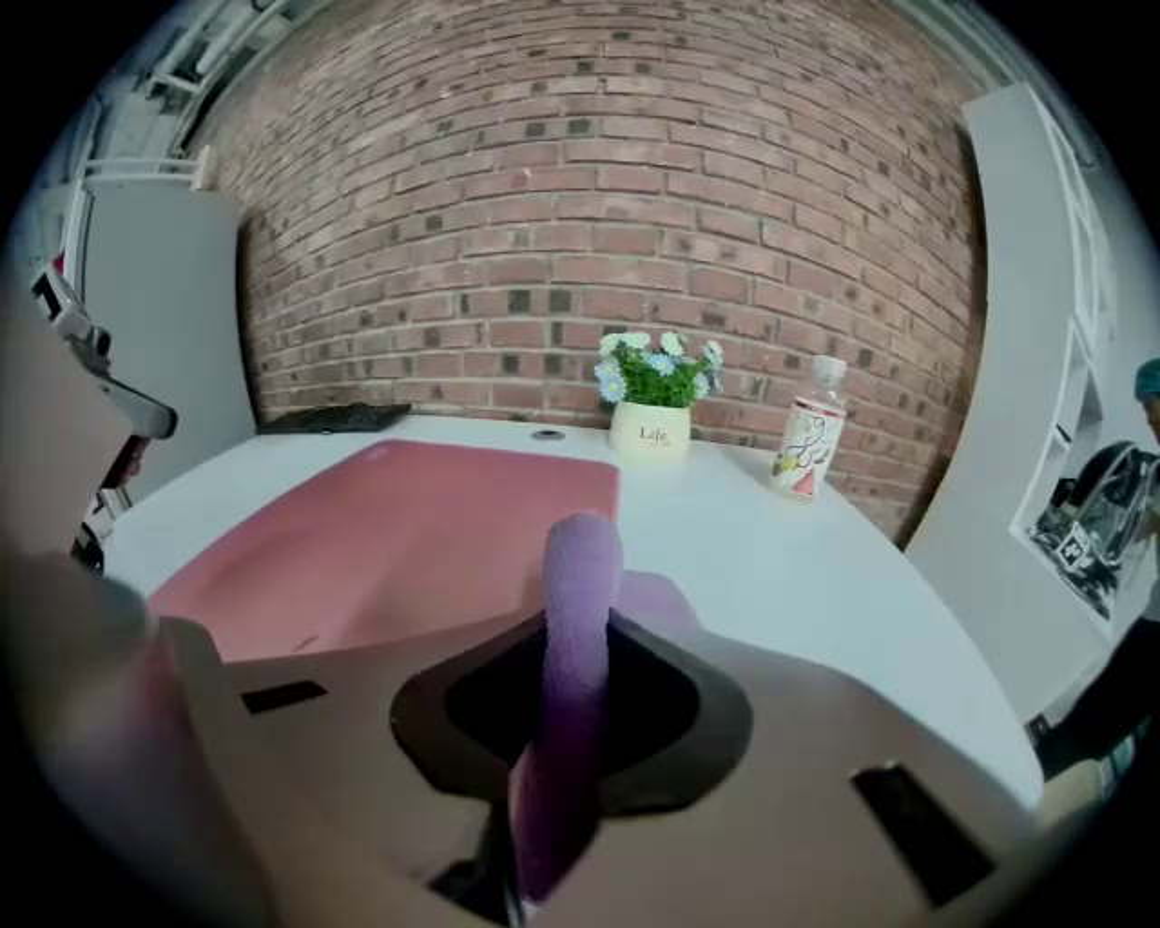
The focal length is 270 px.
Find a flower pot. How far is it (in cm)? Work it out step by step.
Position in the image: (649, 434)
Opposite edges: (612, 427), (689, 436)
Apparent span = √((689 - 612)² + (436 - 427)²) = 78 px
True span ≈ 11.6 cm
Distance = focal length · true span / apparent span = 270 · 11.6 / 78 = 40.2 cm
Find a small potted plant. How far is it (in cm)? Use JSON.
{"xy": [655, 388], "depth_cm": 36.5}
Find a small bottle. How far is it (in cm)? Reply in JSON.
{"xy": [816, 423], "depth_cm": 26.0}
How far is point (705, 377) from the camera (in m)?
0.359
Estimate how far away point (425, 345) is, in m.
0.503
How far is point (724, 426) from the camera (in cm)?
51.1
